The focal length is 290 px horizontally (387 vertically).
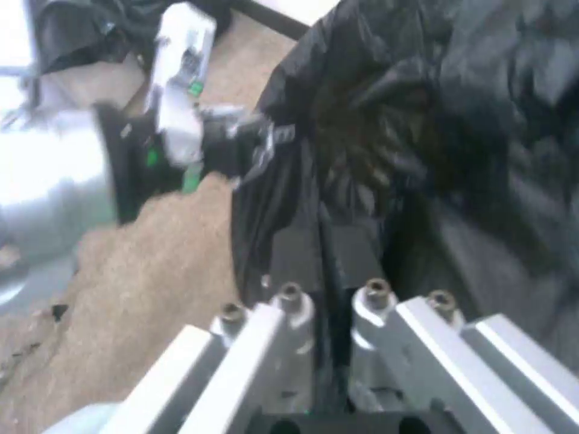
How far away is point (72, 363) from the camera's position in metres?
0.66

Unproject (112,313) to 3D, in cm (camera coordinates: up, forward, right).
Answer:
(-17.4, 69.4, -42.7)

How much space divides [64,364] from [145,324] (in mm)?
208

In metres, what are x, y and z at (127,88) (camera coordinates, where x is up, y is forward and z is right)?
(0.360, 1.091, -0.615)

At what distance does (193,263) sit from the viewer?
0.69 m

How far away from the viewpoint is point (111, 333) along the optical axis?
670 millimetres

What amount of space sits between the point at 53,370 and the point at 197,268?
377mm

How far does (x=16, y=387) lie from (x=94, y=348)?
0.20 m

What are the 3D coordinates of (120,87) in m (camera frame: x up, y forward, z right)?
(0.357, 1.072, -0.631)

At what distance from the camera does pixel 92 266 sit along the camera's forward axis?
30.58 inches

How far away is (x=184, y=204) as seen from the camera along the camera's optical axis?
78.3 centimetres

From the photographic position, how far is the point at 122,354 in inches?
25.23

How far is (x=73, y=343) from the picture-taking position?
687 millimetres

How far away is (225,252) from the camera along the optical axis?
681 millimetres

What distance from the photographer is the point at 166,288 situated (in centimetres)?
68.5
